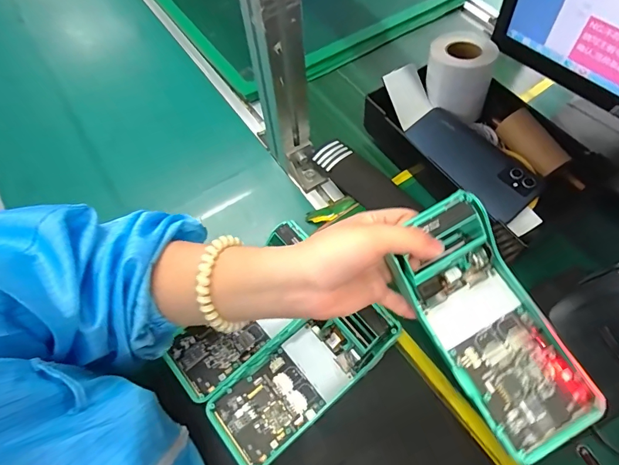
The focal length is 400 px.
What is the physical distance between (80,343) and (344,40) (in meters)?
0.529

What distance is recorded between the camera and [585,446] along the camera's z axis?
1.079ft

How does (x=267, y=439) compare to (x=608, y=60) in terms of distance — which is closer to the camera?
(x=267, y=439)

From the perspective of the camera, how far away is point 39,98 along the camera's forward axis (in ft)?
4.911

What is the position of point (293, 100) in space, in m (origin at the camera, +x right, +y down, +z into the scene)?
(-0.016, -0.145, 0.432)

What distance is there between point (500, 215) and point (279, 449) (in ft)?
1.003

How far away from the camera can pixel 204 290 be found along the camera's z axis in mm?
284

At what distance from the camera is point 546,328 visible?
27.5 cm

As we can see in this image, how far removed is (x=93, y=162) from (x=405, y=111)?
1627 millimetres

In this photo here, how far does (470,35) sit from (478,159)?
0.159 meters

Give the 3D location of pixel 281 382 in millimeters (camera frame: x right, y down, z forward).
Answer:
(-23, 135, 366)

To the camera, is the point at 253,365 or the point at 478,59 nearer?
the point at 253,365

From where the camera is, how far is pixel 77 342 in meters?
0.275

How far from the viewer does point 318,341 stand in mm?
384

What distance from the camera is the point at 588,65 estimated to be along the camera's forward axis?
413mm

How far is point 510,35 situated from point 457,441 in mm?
460

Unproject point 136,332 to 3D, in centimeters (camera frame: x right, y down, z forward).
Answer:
(-11.9, 6.9, 29.1)

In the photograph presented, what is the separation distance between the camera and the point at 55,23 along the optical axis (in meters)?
1.270

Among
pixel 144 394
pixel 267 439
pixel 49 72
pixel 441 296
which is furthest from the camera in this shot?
pixel 49 72

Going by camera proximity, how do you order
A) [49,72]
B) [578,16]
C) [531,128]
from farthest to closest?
[49,72] → [531,128] → [578,16]

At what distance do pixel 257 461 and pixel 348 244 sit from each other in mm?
206

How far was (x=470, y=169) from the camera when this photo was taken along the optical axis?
16.88 inches
